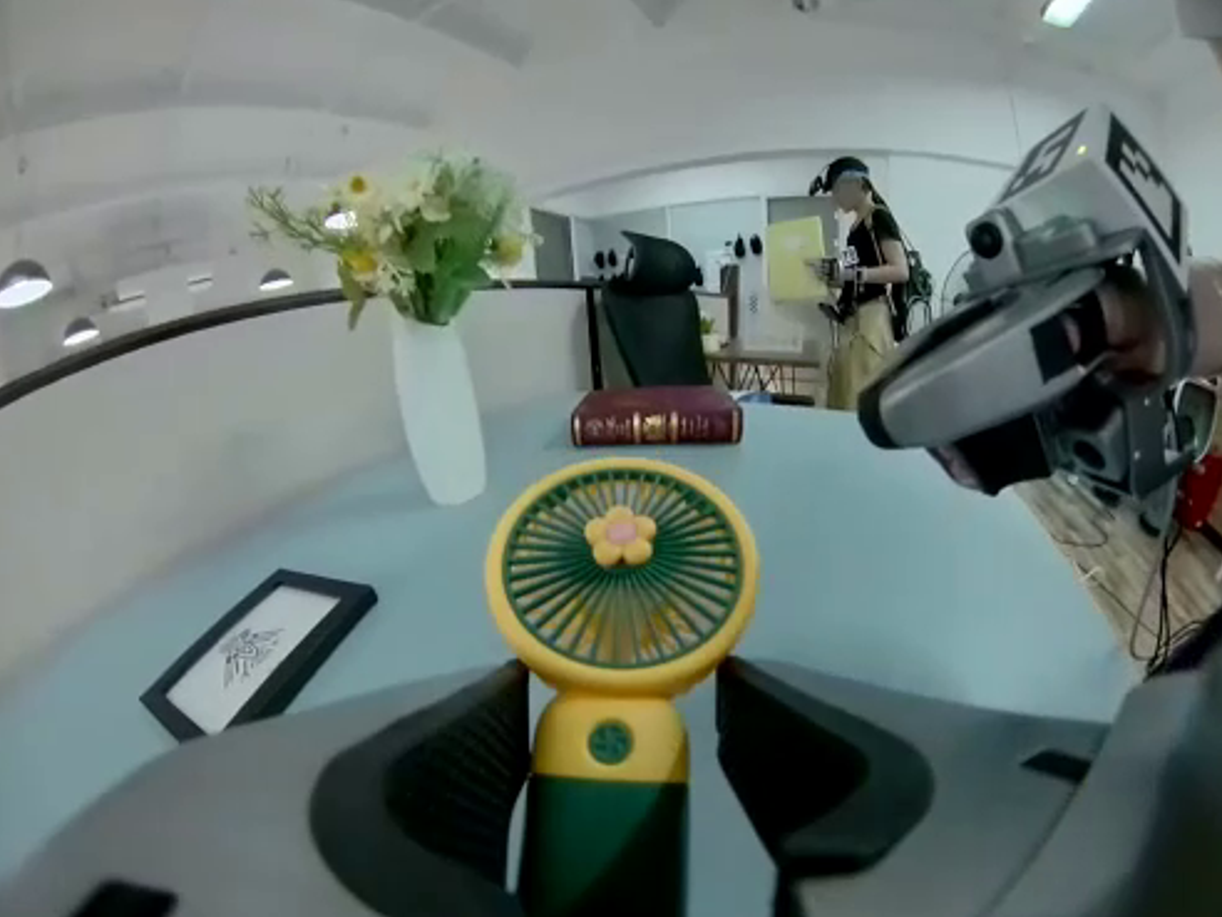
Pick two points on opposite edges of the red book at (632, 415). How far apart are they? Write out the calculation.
Physical span ≈ 21.8 cm
Edges: (572, 417), (740, 414)
Span in the image = √((740 − 572)² + (417 − 414)²) = 168 px
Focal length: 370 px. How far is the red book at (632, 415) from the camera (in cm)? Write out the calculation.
Distance = focal length × physical span ÷ span in the image = 370 × 21.8 ÷ 168 = 48.0 cm
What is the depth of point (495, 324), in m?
0.696
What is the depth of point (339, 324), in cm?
42.7
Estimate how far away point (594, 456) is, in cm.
46.5
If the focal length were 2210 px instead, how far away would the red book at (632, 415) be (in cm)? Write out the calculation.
Distance = focal length × physical span ÷ span in the image = 2210 × 21.8 ÷ 168 = 286.8 cm
